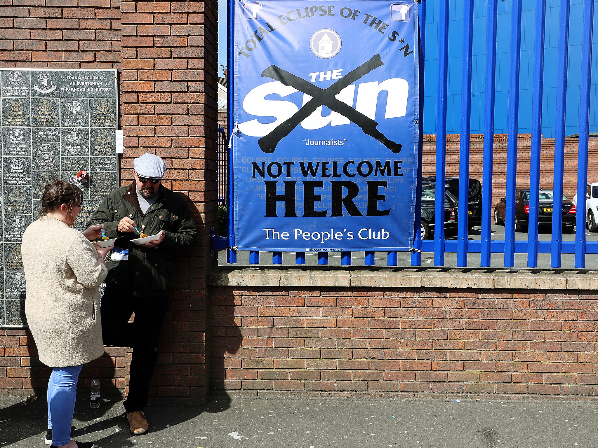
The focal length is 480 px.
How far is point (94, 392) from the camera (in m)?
3.844
